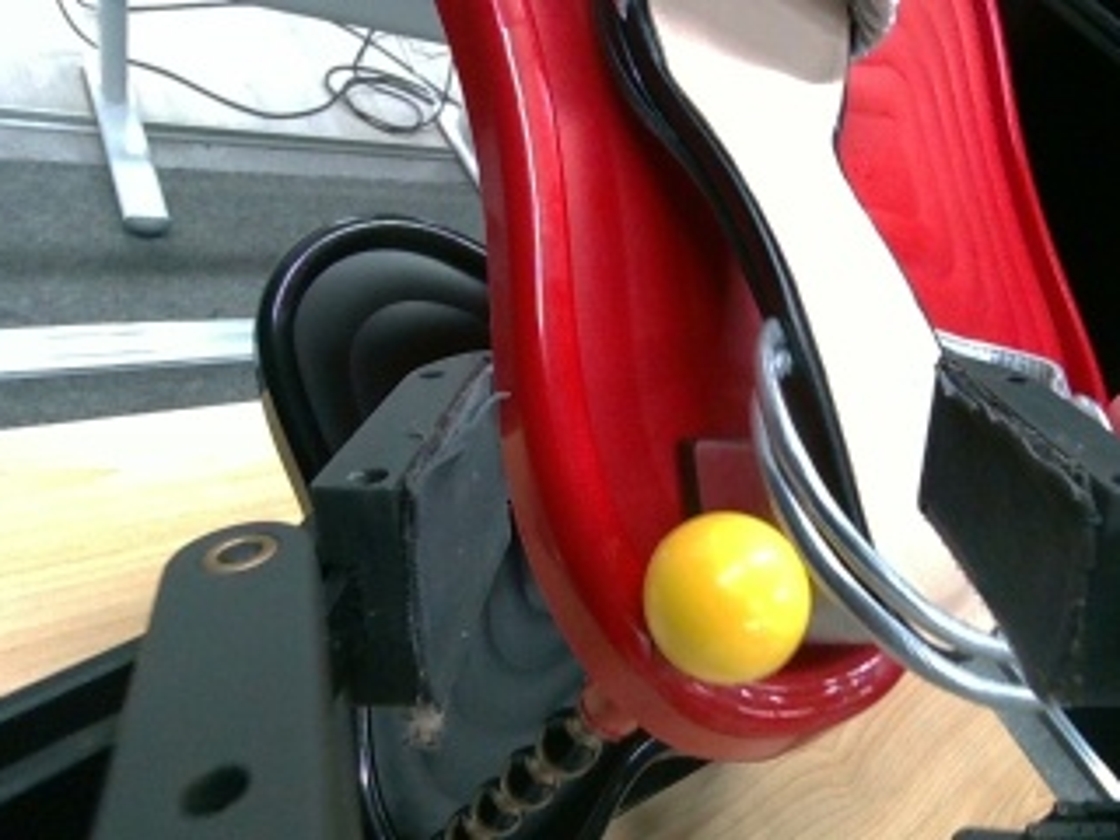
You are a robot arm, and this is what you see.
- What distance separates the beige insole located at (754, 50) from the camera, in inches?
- 7.7 in
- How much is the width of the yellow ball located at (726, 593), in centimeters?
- 3.0 cm
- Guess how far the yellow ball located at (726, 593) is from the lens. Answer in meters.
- 0.134 m
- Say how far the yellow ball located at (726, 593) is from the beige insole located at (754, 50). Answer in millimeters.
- 142 mm
